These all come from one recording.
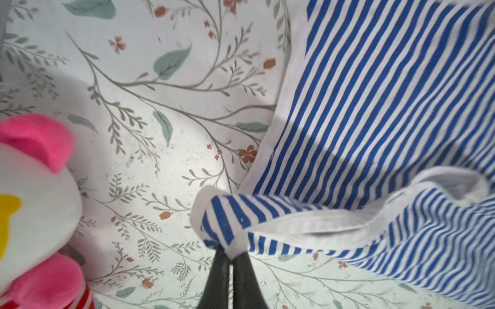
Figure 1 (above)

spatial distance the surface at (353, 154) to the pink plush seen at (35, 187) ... 230 millimetres
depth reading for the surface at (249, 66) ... 131 millimetres
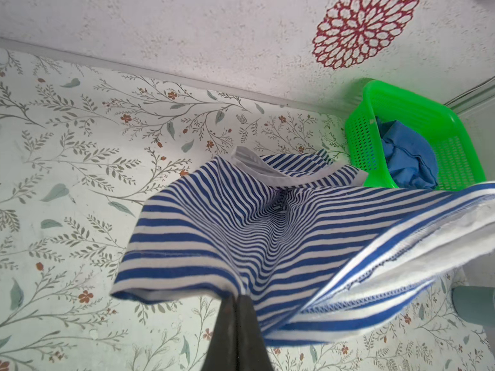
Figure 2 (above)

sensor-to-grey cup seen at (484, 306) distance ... 484 millimetres
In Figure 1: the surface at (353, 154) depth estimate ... 149 millimetres
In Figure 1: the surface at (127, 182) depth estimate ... 153 millimetres
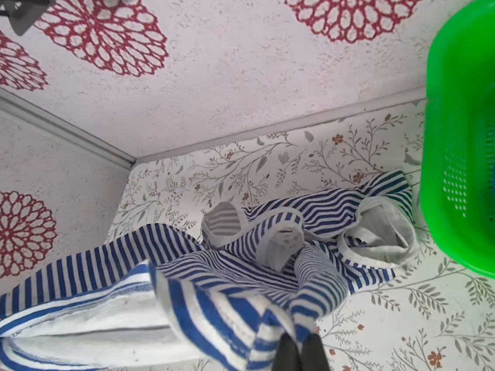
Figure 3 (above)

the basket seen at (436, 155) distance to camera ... 241 millimetres
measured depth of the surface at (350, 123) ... 433 millimetres
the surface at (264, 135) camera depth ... 556 millimetres
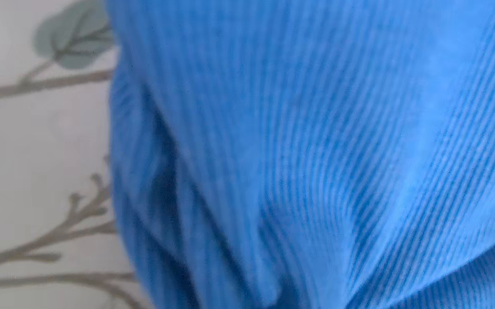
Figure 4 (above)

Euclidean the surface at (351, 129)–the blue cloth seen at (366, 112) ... 4 millimetres
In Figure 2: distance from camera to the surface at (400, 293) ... 115 millimetres
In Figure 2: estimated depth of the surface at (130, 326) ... 270 millimetres
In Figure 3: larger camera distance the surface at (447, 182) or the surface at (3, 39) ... the surface at (3, 39)
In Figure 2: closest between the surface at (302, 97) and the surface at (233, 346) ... the surface at (233, 346)
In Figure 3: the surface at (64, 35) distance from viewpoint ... 517 millimetres
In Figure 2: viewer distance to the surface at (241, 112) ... 442 millimetres
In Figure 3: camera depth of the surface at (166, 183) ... 713 millimetres
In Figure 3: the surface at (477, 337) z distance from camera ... 244 millimetres
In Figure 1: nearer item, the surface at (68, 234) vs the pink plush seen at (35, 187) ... the pink plush seen at (35, 187)
